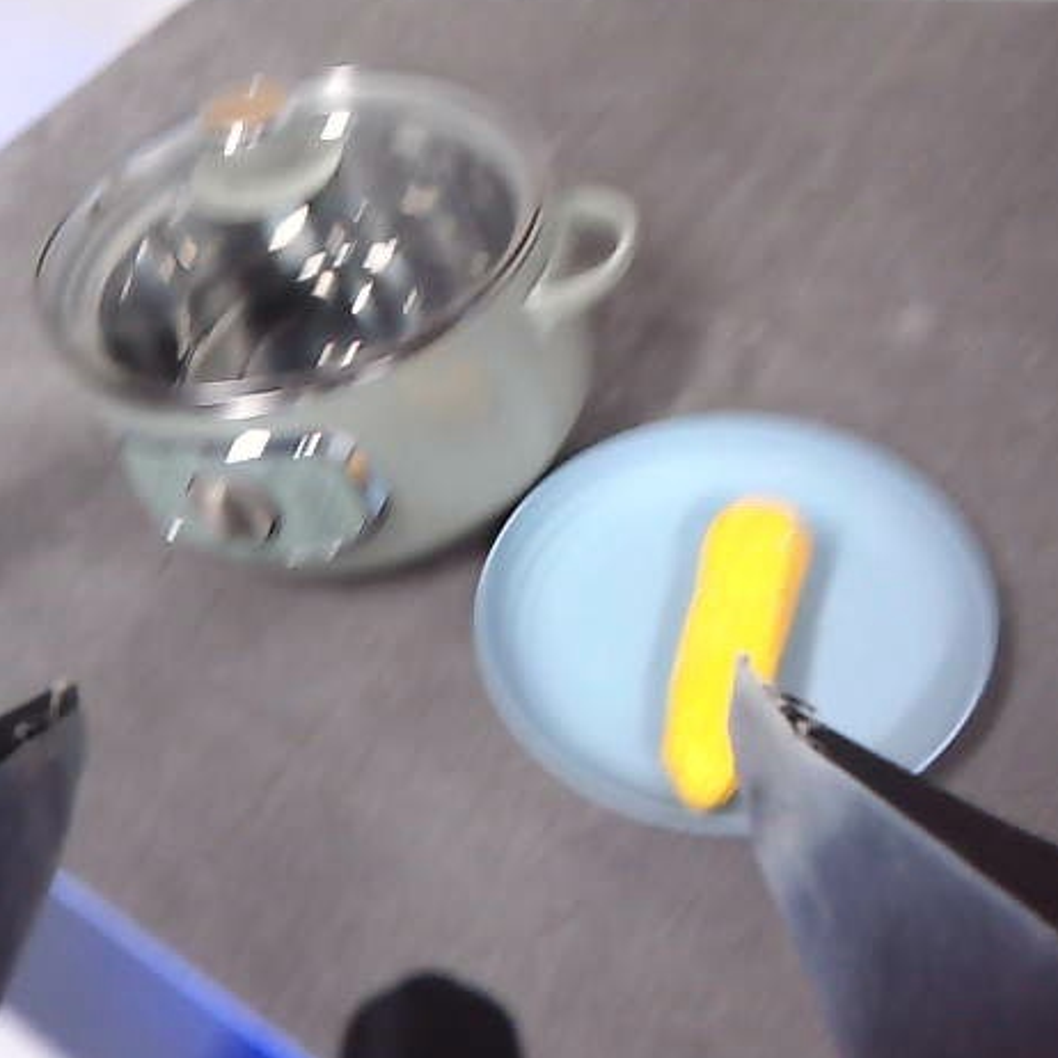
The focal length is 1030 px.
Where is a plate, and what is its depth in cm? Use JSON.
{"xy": [580, 630], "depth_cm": 45.0}
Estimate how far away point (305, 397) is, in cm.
39.2
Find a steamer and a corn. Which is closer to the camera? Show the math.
Steamer: pixel (349, 312), depth ~ 56.0 cm
Corn: pixel (736, 640), depth ~ 39.4 cm
Compare the depths: 39.4 < 56.0
Closer: corn
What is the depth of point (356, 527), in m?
0.430
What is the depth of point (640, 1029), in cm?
35.3
